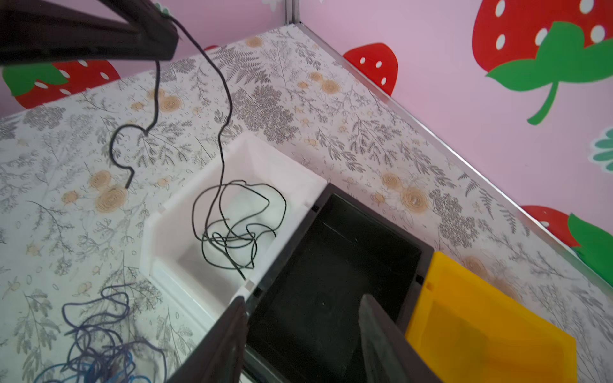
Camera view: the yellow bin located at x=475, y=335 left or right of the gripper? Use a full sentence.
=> In the photo, the yellow bin located at x=475, y=335 is found to the right of the gripper.
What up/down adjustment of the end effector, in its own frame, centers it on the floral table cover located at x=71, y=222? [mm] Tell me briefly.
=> The gripper should go 78 mm down.
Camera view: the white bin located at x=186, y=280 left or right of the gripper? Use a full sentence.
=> In the photo, the white bin located at x=186, y=280 is found to the left of the gripper.
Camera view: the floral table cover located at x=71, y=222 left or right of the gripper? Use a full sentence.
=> In the photo, the floral table cover located at x=71, y=222 is found to the left of the gripper.
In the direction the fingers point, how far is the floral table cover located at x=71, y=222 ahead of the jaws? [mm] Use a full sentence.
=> The fingertips would draw even with the floral table cover located at x=71, y=222 after a forward move of 171 mm.
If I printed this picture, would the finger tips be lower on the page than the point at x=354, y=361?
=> No.
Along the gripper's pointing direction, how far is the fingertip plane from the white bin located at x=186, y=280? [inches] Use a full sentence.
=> Moving straight along its axis, the tool tip reaches the level of the white bin located at x=186, y=280 after 3.8 in.
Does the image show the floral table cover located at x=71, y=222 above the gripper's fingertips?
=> Yes.
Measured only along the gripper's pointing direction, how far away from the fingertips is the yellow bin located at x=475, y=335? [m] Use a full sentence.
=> The approach depth from the fingertips to the yellow bin located at x=475, y=335 is about 0.079 m.
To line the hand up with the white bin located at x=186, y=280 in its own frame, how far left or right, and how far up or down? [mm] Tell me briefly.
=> Move 119 mm left and 94 mm down.
